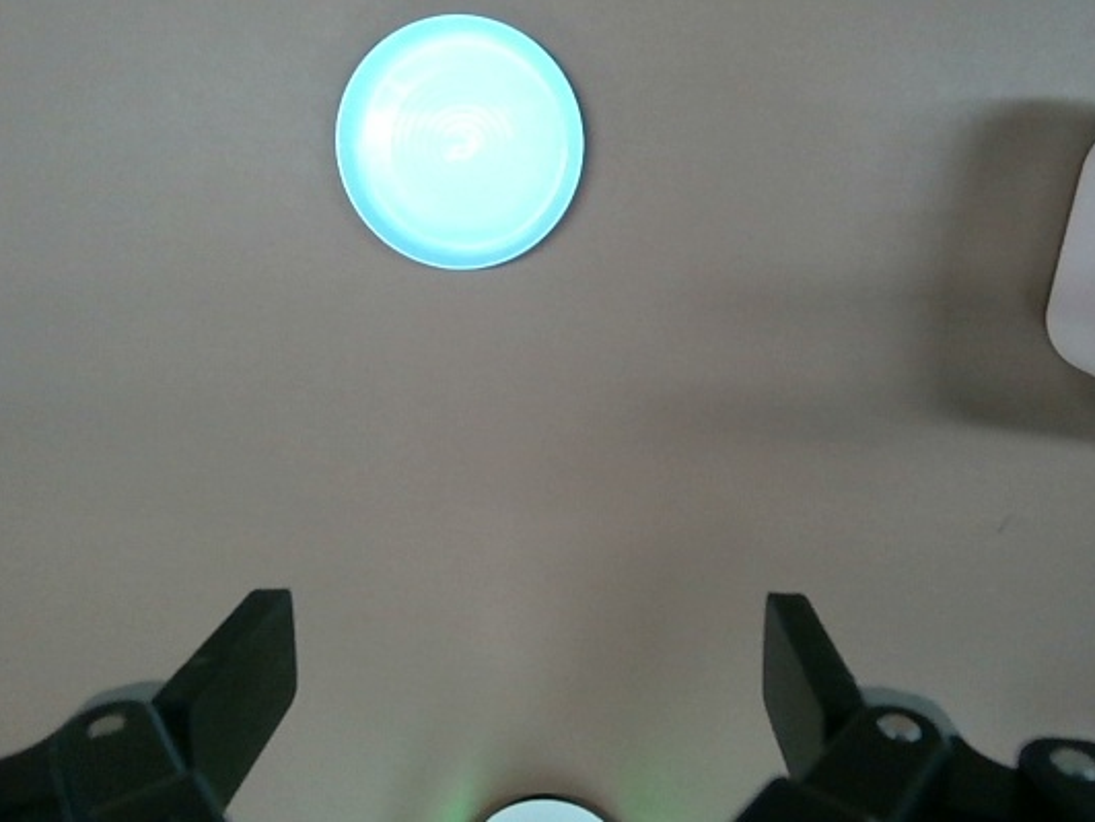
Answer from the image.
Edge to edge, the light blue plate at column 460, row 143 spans 18.5 centimeters.
